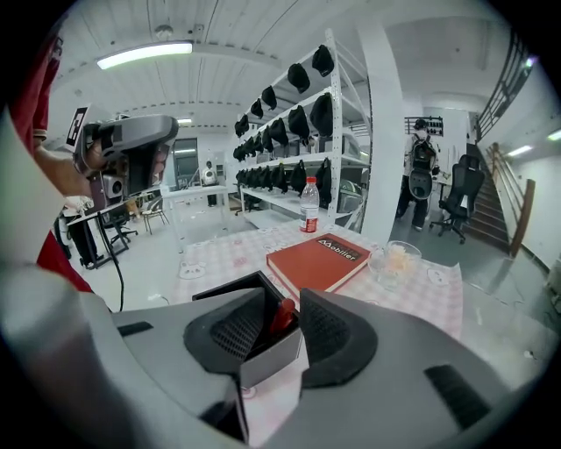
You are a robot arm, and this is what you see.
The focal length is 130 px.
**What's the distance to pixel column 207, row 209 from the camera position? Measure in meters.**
3.668 meters

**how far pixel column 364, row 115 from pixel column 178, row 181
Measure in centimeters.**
599.8 centimeters

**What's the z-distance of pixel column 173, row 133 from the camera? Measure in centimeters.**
10.8 centimeters

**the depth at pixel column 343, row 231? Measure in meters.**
0.556 meters

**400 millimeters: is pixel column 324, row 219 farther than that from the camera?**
Yes

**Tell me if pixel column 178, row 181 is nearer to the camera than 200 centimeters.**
No

